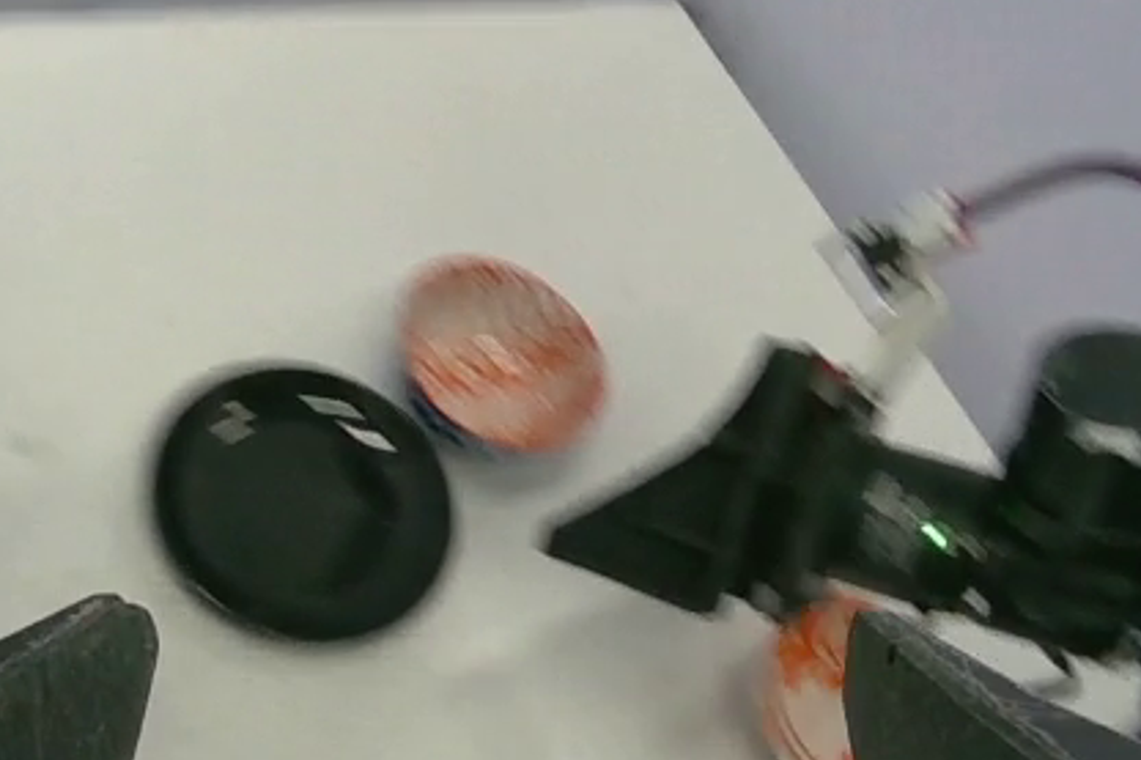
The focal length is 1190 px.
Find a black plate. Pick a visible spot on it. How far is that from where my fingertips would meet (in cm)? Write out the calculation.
Where the fingertips would meet: pixel (490, 630), depth ≈ 14.9 cm
Black plate: pixel (300, 487), depth ≈ 57.9 cm
Ahead = object depth − fingertip depth = 57.9 − 14.9 = 43.0 cm
Right of the fingertips ≈ -10.7 cm
Down from the fingertips ≈ -2.1 cm
Straight-line distance = √(ahead² + right² + down²) = √(43.0² + (-10.7)² + (-2.1)²) = 44.4 cm
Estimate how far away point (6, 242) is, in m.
0.58
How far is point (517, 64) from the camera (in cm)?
82.8
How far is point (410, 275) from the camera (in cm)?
68.7
